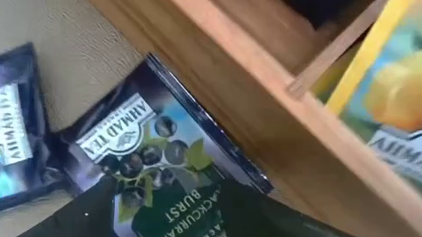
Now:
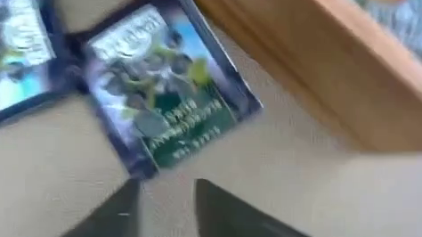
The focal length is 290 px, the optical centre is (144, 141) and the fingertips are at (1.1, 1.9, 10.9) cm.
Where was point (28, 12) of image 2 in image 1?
[10, 105]
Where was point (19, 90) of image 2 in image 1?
out of view
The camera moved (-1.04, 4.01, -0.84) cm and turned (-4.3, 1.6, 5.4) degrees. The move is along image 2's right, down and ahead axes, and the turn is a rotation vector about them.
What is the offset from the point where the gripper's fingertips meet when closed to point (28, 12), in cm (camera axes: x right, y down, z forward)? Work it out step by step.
Same point in image 1: (10, 105)
Lens distortion: small
With the camera's turn undone = (10, 105) rotated by (4.3, -1.6, -5.4) degrees = (-5, 96)
Disparity in y = 96 - 12 = 84 px
Pixels from centre = 96 - 141 = -45 px
Depth = (focal length * move down - pixels from centre * move ahead) / disparity = (290 * 4.01 - (-45) * (-0.84)) / 84 = (1162.9 - 37.8) / 84 = 1125.1 / 84 = 13.4 cm
Right of the camera = (x - centre x) * depth / focal length = (28 - 144) * 13.4 / 290 = -5.4 cm
Down from the camera = (y - centre y) * depth / focal length = (12 - 141) * 13.4 / 290 = -6.0 cm
From the fingertips = (right, down, depth) - fingertips = (-5.4, -6.0, 13.4) - (1.1, 1.9, 10.9) = (-6.5, -7.9, 2.5) cm
If I closed now, would that point be between the fingertips? no
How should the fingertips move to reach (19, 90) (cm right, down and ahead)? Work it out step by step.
Same point in image 1: out of view, so can't triangulate
Depth by eye: about 13.0 cm
Right of the camera = (x - centre x) * depth / focal length = (19 - 144) * 13.0 / 290 = -5.6 cm
Down from the camera = (y - centre y) * depth / focal length = (90 - 141) * 13.0 / 290 = -2.3 cm
From the fingertips = (right, down, depth) - fingertips = (-5.6, -2.3, 13.0) - (1.1, 1.9, 10.9) = (-6.7, -4.2, 2.1) cm
If I closed now, would that point be between the fingertips? no
